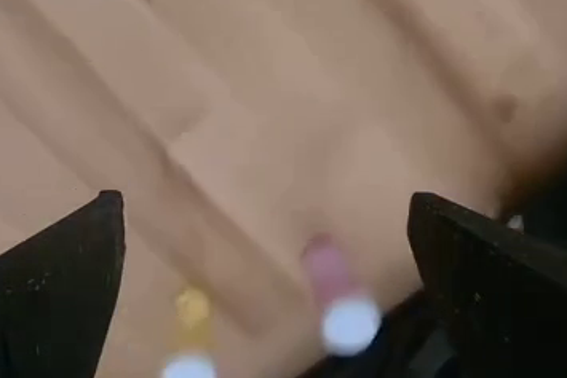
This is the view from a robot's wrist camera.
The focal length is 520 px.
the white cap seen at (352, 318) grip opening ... 26 mm
